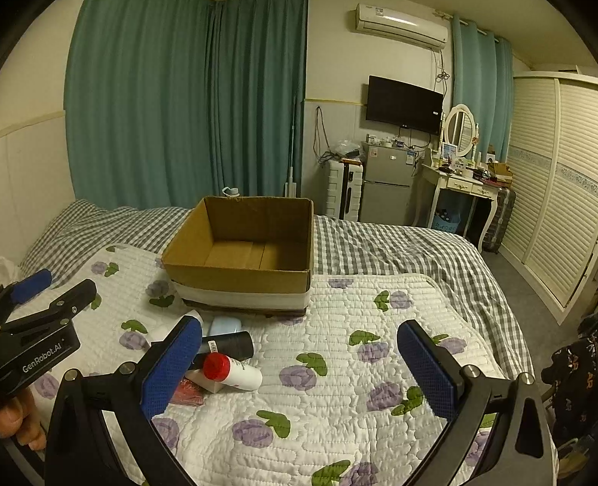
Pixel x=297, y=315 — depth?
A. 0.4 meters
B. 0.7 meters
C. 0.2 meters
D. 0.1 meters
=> A. 0.4 meters
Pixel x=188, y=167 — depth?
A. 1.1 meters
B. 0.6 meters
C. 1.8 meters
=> C. 1.8 meters
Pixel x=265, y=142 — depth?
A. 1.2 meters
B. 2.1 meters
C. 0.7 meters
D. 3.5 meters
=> B. 2.1 meters
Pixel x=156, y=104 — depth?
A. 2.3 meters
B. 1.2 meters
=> B. 1.2 meters
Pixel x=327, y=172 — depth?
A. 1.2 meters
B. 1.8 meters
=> B. 1.8 meters
